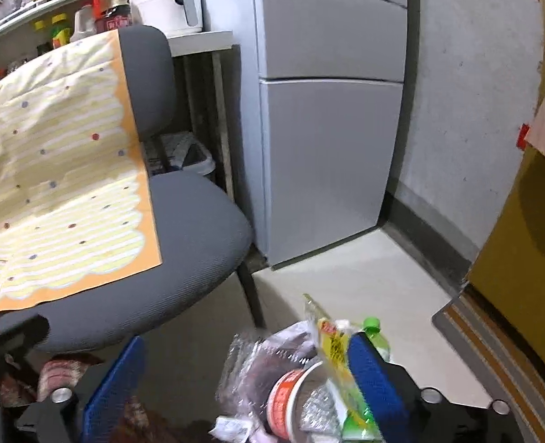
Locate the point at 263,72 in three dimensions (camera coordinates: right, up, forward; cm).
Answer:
(-1.3, 34.0, 57.4)

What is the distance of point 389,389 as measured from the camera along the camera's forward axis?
0.074m

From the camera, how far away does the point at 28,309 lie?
0.250 m

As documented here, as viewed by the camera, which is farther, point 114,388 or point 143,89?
point 143,89

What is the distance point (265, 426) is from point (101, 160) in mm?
591

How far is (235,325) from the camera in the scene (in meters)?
0.774

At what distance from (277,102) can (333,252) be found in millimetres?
592

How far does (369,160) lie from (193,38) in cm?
63.3

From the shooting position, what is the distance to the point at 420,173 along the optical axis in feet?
3.043

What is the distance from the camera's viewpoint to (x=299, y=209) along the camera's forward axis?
84.7 centimetres

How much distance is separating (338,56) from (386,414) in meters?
0.742

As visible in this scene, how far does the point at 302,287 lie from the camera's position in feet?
2.902

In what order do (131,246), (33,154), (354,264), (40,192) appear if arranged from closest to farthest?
(131,246) < (33,154) < (40,192) < (354,264)

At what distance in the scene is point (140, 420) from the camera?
0.861 ft

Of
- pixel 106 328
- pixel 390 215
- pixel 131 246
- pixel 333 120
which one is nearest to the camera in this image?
pixel 106 328

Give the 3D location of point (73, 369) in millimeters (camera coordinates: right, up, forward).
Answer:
(-245, -176, 245)

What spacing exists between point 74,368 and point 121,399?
0.282 m

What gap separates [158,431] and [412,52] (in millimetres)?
1202

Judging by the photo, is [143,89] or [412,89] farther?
[412,89]

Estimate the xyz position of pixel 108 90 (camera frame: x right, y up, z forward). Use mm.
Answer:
(-320, 281, 456)

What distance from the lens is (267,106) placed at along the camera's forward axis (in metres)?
0.614

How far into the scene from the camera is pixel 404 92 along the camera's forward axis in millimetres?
863

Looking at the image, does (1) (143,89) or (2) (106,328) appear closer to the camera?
(2) (106,328)
